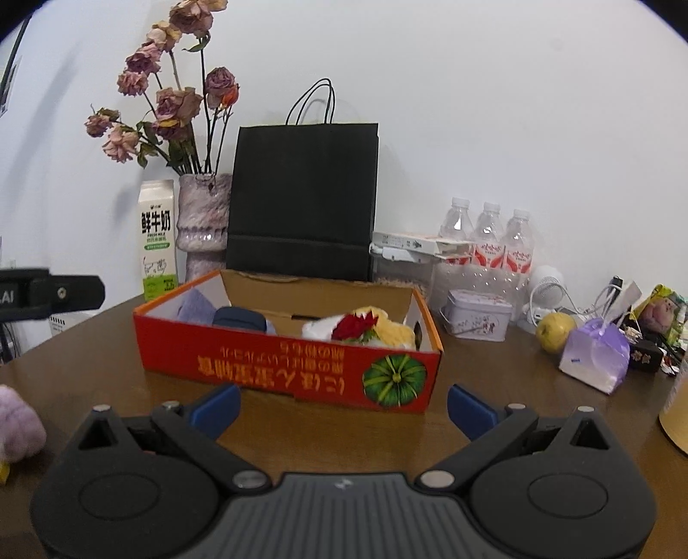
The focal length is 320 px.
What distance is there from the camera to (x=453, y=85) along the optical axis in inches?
19.03

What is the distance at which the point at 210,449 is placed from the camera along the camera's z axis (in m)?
0.06

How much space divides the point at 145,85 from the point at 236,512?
710 millimetres

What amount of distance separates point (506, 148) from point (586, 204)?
216 mm

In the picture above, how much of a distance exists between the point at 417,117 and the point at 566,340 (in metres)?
0.47

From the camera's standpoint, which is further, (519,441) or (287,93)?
(287,93)

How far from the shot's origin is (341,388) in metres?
0.29

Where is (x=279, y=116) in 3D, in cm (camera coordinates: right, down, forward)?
(-13.5, -39.2, 55.4)

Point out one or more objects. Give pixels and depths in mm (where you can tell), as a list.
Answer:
- open red cardboard box (275,366): 294 mm
- yellow fruit (555,331): 422 mm
- dark blue pouch (239,320)
- milk carton (157,241): 513 mm
- black paper bag (301,202): 496 mm
- purple pouch (596,357): 342 mm

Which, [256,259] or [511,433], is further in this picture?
[256,259]

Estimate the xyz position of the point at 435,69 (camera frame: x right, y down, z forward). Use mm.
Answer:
(175, -469, 477)

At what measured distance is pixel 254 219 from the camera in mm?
517

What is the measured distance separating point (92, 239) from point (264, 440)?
2.926 feet

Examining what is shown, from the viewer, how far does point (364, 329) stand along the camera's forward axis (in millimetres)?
324

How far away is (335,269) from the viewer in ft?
1.69

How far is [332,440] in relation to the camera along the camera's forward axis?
0.26 meters

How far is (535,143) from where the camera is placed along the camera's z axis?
49.0cm

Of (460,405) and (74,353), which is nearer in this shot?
(460,405)
